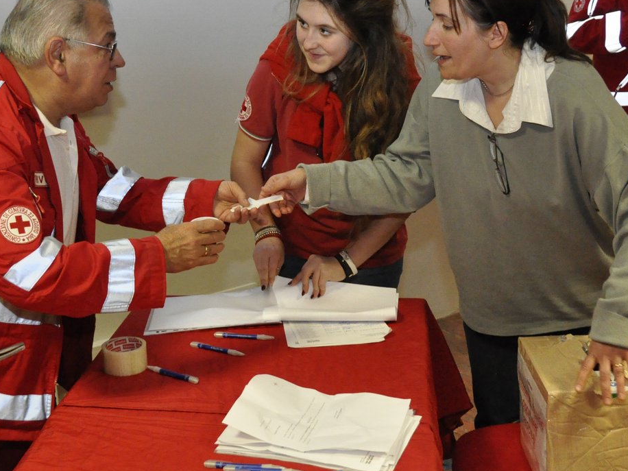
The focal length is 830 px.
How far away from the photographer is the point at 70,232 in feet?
6.78

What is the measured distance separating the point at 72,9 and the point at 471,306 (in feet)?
4.00

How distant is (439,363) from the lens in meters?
2.24

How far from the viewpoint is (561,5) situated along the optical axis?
6.35 feet

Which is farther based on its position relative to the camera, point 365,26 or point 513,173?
point 365,26

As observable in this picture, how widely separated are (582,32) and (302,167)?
7.50ft

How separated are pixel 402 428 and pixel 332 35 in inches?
46.5

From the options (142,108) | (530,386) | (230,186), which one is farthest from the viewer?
(142,108)

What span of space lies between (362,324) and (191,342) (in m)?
0.43

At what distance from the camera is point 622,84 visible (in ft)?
13.2

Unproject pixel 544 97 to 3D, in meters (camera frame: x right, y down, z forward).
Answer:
(0.52, -0.31, 1.86)

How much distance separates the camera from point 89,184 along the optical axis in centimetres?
213

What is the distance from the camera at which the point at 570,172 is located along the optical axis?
6.24 ft

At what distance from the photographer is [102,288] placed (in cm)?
174

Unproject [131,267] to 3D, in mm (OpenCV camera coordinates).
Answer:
(-391, 69, 1774)

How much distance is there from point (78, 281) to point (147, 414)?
308 millimetres

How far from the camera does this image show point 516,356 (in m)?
2.15

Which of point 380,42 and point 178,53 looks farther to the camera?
point 178,53

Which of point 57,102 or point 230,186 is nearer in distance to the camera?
point 57,102

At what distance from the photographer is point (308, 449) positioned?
5.00 ft

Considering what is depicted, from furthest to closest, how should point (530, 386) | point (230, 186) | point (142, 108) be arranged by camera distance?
1. point (142, 108)
2. point (230, 186)
3. point (530, 386)

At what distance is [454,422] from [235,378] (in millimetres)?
735

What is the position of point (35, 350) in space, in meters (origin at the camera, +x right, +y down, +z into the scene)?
(-0.63, 0.26, 1.88)
